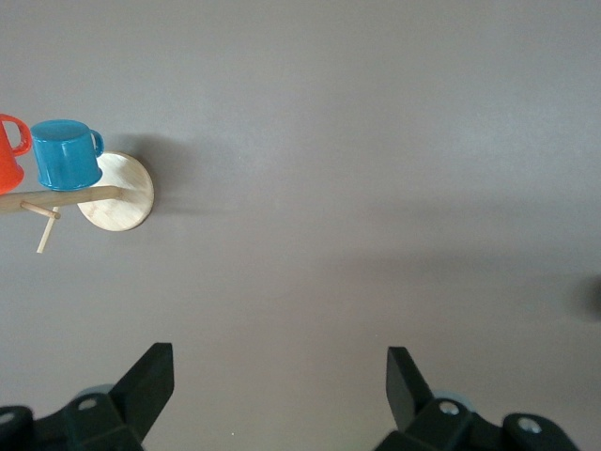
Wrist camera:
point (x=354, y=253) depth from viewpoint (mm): 609
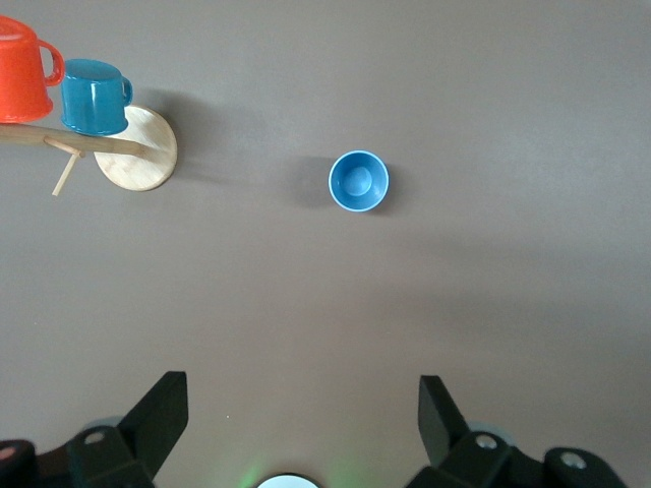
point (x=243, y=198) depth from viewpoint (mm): 633
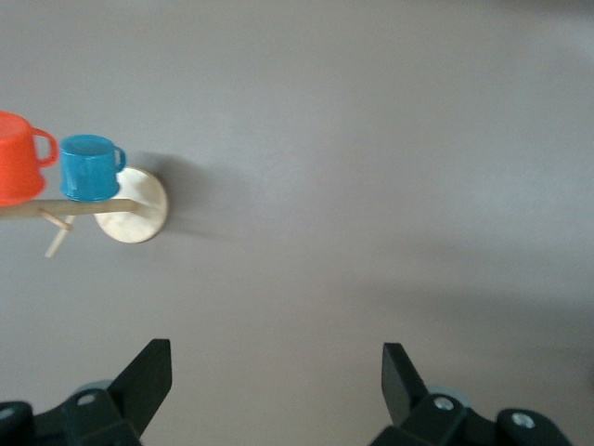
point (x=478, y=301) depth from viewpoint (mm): 581
